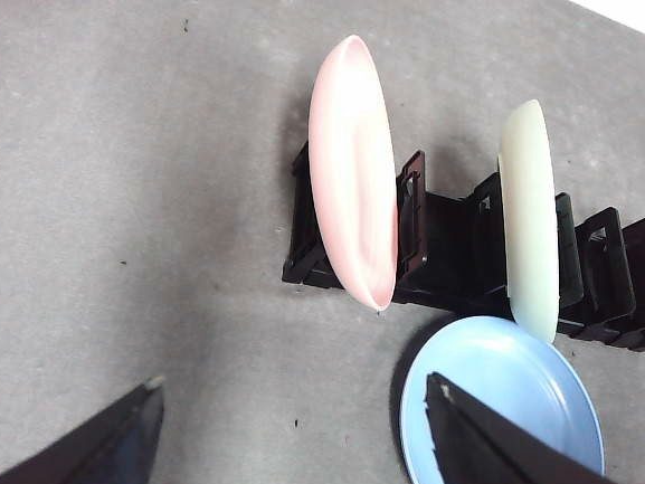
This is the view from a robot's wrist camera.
Is the blue plate at (511, 391) right or left of the gripper's fingertips from this viewpoint?
right
Please say which way the rack at (444, 247) must be moved horizontally for it to be centred in this photo.
left
Direction in the image for moving the rack at (444, 247) to the blue plate at (511, 391)? Answer up or down.
down
Does forward motion of 0.4 metres put the gripper's fingertips on the far side of the point level with the blue plate at (511, 391)?
Yes
